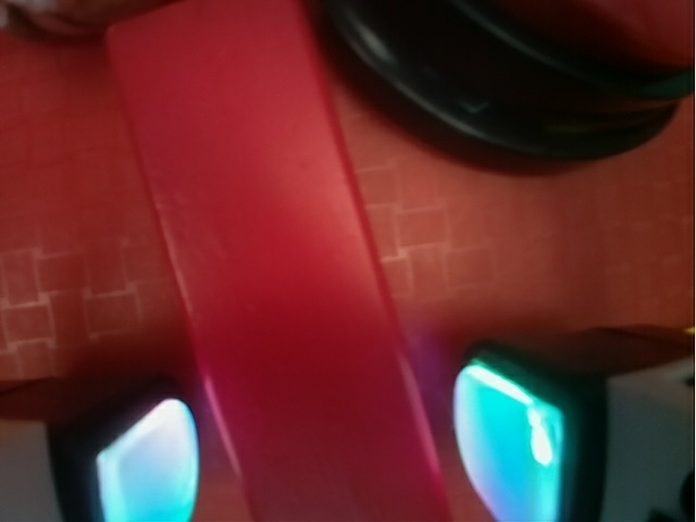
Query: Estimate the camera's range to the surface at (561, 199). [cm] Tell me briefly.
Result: 7.3 cm.
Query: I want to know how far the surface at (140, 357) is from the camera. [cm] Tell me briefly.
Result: The depth is 6.6 cm.
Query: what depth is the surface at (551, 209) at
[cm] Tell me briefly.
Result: It's roughly 7.3 cm from the lens.
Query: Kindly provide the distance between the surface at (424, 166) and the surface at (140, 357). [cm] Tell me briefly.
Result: My estimate is 6.5 cm.
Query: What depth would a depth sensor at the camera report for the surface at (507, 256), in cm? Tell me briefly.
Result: Around 7.2 cm.
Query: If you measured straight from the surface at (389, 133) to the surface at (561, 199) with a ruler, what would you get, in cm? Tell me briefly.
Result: roughly 3.9 cm
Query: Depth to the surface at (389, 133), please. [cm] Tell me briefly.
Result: Depth: 6.9 cm.
